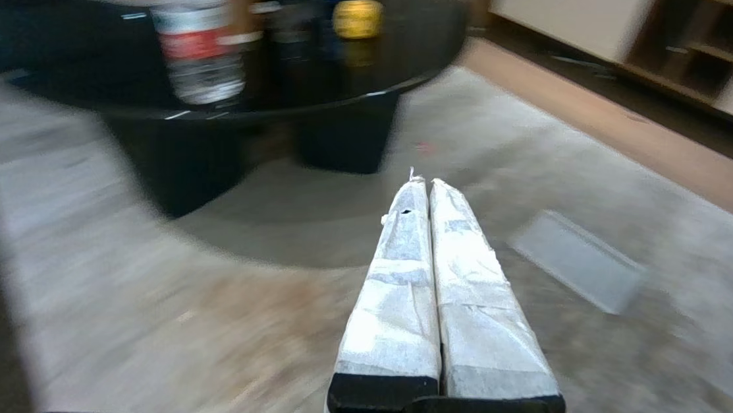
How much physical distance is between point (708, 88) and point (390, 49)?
4.168 ft

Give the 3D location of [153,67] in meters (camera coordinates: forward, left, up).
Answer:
(0.629, 0.307, 0.200)

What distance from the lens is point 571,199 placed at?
3.682ft

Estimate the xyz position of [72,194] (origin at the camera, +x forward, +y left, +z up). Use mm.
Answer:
(1037, 698, 27)

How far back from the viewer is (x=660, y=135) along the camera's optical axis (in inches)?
55.06

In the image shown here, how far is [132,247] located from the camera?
3.060 feet

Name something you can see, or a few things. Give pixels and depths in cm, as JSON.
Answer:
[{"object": "yellow die", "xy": [357, 18], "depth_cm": 70.9}]

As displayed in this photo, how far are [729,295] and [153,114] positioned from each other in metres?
1.193

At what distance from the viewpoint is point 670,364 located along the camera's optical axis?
2.578 feet

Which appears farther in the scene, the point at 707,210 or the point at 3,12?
the point at 707,210

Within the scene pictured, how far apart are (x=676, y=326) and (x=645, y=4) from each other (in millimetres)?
1116

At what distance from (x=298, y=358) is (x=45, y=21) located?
0.707m

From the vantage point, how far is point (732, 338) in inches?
32.64

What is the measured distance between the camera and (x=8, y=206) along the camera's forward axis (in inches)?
39.54

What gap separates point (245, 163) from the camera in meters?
1.146

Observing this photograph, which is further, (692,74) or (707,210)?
(692,74)

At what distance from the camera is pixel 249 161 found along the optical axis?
1.159 m

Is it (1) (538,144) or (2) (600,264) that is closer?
(2) (600,264)
